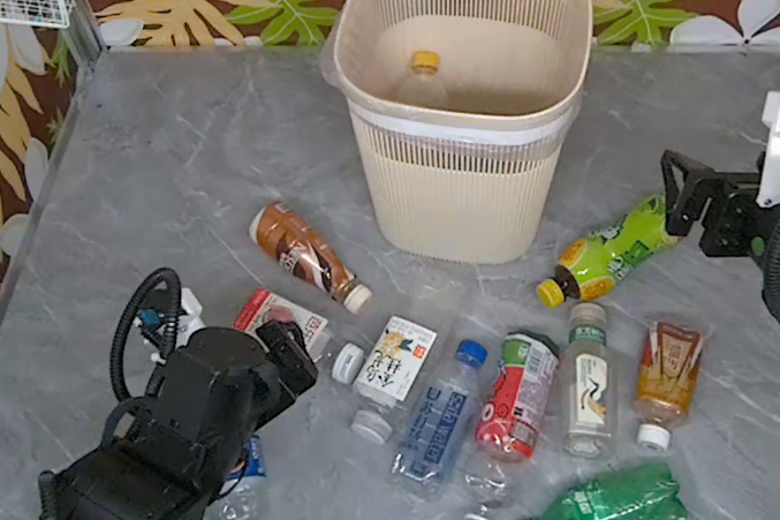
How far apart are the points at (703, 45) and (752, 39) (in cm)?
7.1
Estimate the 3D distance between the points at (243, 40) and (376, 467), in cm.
66.2
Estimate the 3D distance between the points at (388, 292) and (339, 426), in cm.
16.2
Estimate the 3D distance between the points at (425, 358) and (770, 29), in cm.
72.4
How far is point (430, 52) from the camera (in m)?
1.031
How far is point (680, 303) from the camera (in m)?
0.973
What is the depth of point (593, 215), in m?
1.054
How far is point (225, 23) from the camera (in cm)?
123.1
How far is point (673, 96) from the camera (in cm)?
120.9
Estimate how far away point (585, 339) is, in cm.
91.3
